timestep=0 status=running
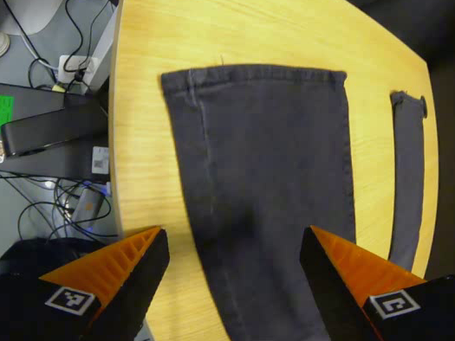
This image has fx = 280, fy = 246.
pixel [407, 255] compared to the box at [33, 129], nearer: the box at [33, 129]
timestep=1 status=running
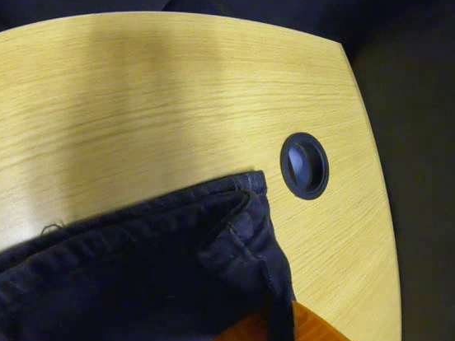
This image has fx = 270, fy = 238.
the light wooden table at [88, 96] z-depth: 12.4 cm
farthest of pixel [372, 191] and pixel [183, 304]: pixel [372, 191]
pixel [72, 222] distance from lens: 11.0 cm
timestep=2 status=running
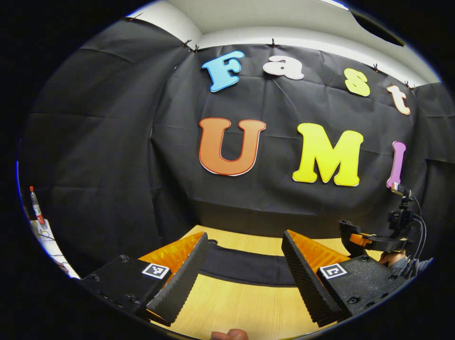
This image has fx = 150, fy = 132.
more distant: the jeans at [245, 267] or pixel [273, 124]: pixel [273, 124]
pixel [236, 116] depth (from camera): 67.7 cm
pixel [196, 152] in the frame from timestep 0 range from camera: 16.3 cm
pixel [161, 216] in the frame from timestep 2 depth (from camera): 77.8 cm
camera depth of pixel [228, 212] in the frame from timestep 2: 68.6 cm
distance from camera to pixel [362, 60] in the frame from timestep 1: 24.5 cm
